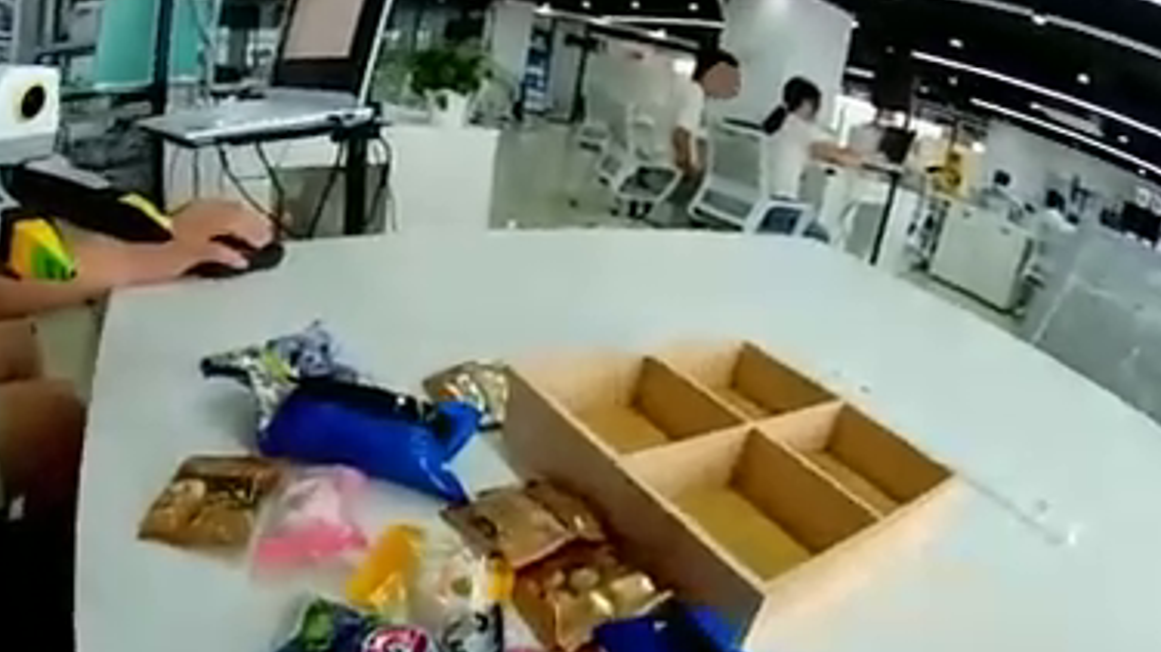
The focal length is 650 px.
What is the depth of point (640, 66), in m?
4.974
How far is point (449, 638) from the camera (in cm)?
22.7
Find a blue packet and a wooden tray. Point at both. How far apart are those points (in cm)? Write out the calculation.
Blue packet: at (381, 431), depth ≈ 31.7 cm
Wooden tray: at (745, 483), depth ≈ 37.2 cm
Difference across the image ≈ 19.8 cm
Depth difference = 37.2 - 31.7 = 5.5 cm
Distance = √(difference across the image² + depth difference²) = √(19.8² + 5.5²) = 20.5 cm
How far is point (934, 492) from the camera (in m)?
0.335
